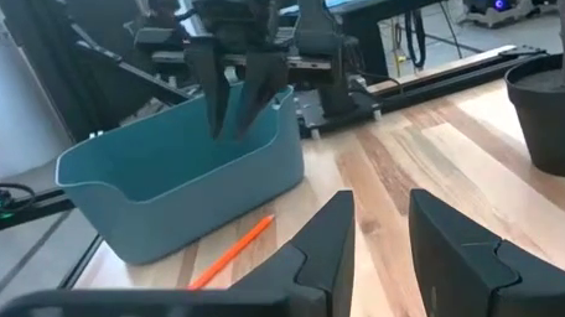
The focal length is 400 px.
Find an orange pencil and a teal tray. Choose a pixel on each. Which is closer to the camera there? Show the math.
Orange pencil: at (263, 224), depth ~ 45.7 cm
Teal tray: at (159, 182), depth ~ 56.9 cm
Compare the depths: 45.7 < 56.9
Answer: orange pencil
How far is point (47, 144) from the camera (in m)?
3.833
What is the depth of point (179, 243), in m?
0.447
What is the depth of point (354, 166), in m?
0.539
